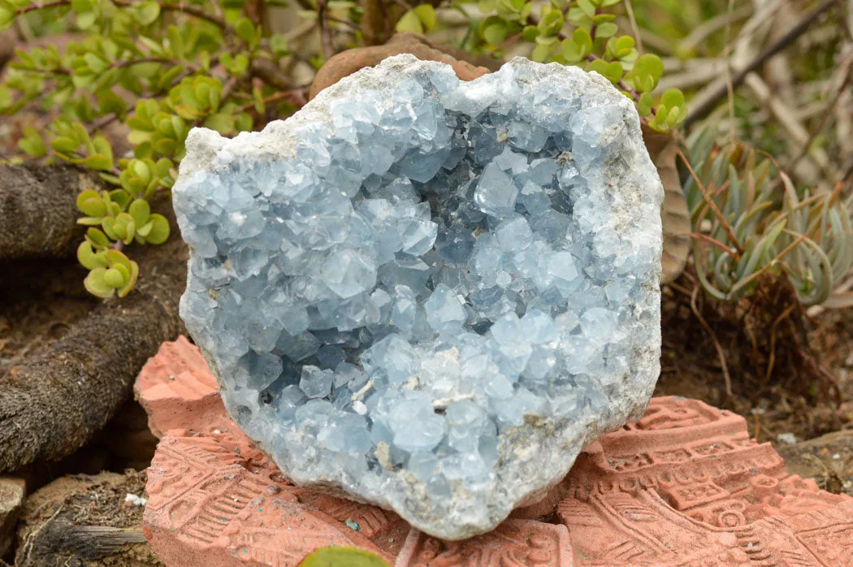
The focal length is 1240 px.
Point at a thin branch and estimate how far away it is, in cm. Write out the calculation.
Location: (716, 342)
Endpoints: (694, 287), (733, 396)
Apparent size = √((733 − 694)² + (396 − 287)²) = 116 px
Actual size ≈ 4.5 cm
Depth = focal length × actual size ÷ apparent size = 1240 × 4.5 ÷ 116 = 48.1 cm
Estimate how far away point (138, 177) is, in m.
0.441
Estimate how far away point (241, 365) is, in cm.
34.2
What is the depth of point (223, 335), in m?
0.338
